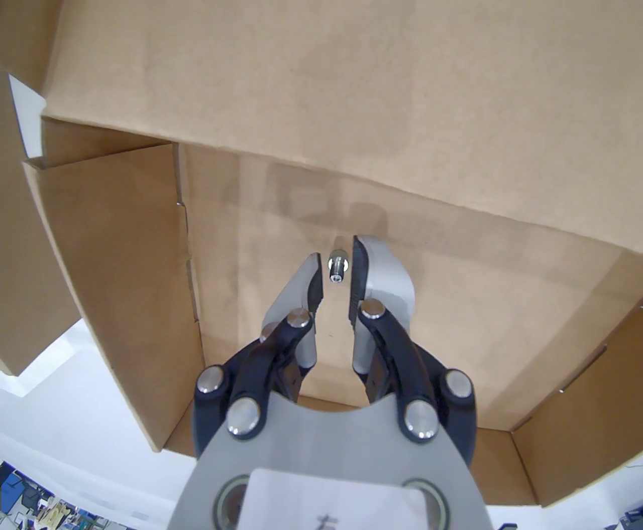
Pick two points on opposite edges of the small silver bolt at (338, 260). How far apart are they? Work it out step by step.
Real size ≈ 1.8 cm
Edge pixels: (338, 249), (338, 282)
Size in pixels = 282 − 249 = 33 px
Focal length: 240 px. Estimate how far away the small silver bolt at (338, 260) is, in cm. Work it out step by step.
Distance from the camera = focal length × real size ÷ size in pixels = 240 × 1.8 ÷ 33 = 13.1 cm
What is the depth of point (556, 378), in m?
0.185
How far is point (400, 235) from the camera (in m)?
0.133
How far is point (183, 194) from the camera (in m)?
0.125
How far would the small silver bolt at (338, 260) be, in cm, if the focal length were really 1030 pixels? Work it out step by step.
Distance from the camera = focal length × real size ÷ size in pixels = 1030 × 1.8 ÷ 33 = 56.2 cm
